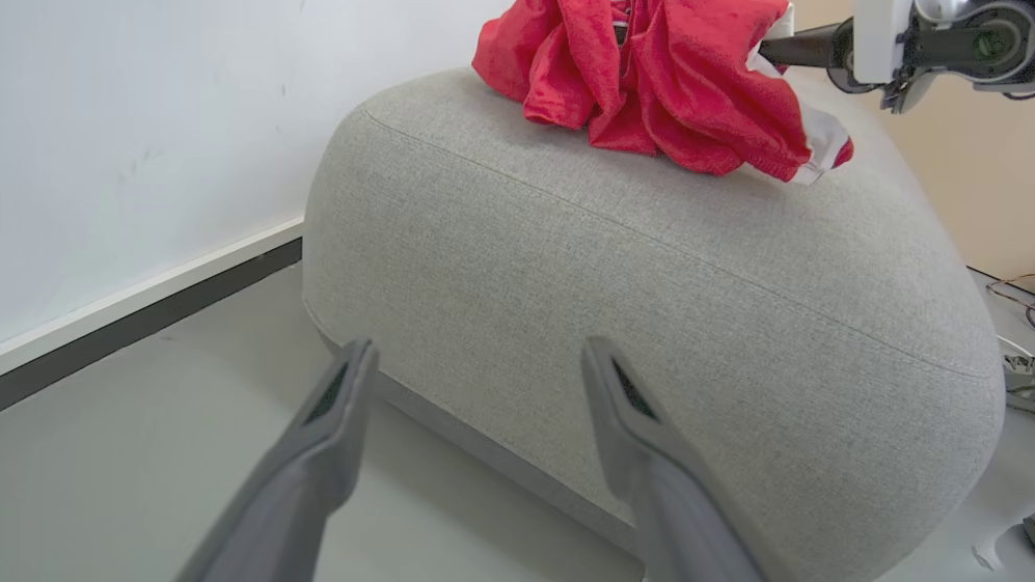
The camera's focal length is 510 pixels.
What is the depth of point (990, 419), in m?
0.294
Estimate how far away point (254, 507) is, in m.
0.067
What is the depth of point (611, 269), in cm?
34.1
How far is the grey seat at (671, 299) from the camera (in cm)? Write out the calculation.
Actual span: about 52.0 cm
Endpoints: (309, 195), (1003, 395)
Span in pixels = sqrt((1003 - 309)^2 + (395 - 195)^2) = 722 px
Depth = focal length * actual span / span in pixels = 510 * 52.0 / 722 = 36.7 cm
